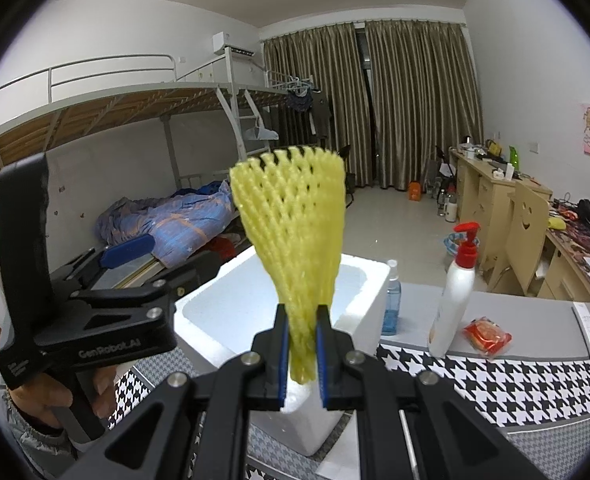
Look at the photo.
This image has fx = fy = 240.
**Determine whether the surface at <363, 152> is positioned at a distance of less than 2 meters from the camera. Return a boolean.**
false

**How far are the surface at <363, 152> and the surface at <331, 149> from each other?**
0.52 meters

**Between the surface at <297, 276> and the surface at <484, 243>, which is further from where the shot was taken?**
the surface at <484, 243>

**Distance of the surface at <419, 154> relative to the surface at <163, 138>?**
3.41 meters

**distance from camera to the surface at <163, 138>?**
2.16 meters

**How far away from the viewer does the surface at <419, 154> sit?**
3.12 meters

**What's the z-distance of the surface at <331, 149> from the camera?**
3.67 meters

